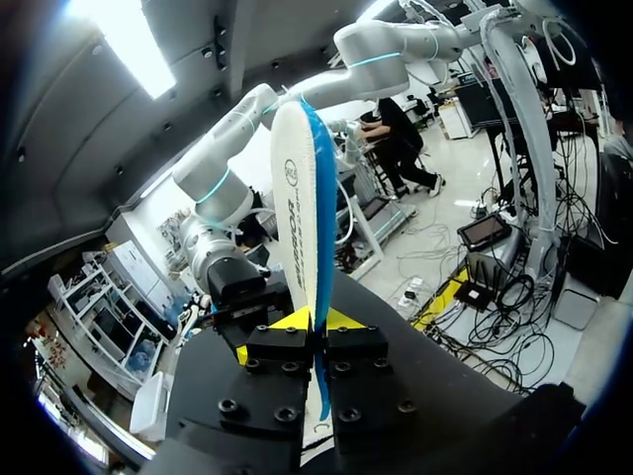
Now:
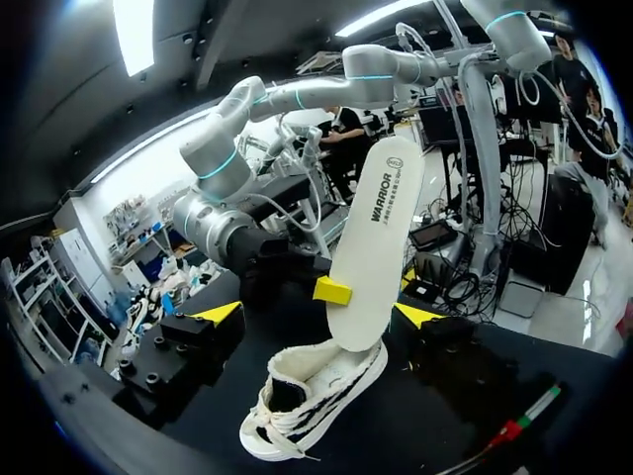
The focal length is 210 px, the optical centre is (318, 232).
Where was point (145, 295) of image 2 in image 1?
[196, 302]
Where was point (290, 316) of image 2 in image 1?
hidden
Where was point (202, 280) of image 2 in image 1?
hidden
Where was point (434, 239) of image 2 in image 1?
[487, 237]
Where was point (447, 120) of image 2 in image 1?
[486, 97]
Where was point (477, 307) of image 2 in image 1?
[530, 316]
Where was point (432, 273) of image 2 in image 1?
[485, 275]
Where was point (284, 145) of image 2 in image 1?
hidden
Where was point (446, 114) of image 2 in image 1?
[483, 90]
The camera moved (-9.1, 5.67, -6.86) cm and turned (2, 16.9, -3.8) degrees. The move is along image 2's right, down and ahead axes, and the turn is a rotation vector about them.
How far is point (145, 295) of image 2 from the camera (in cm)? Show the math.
Same point in image 1: (196, 302)
Lens distortion: too large to triangulate
Estimated depth ~ 100.2 cm
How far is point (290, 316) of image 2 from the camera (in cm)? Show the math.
Same point in image 1: hidden, so can't triangulate
Estimated depth ~ 40.7 cm
